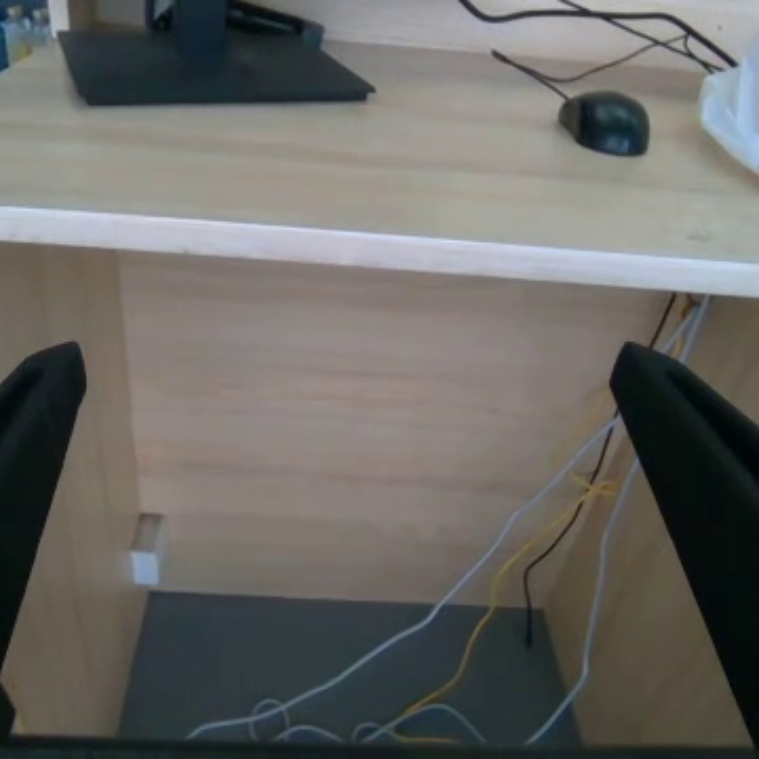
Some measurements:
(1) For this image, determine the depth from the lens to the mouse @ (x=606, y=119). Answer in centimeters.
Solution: About 48.7 cm from the camera.
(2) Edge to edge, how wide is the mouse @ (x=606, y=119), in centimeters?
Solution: Around 6.1 cm, I'd say.
